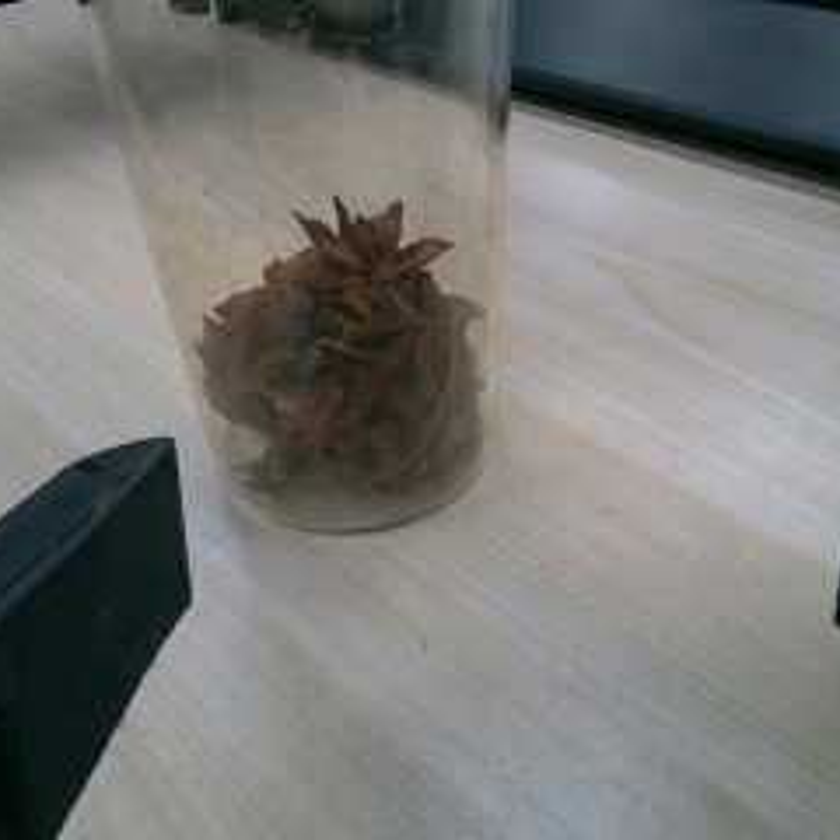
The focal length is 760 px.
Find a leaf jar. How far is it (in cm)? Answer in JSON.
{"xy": [309, 113], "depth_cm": 10.6}
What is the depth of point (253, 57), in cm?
10.0
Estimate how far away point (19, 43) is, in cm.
40.2
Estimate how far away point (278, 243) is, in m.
0.118
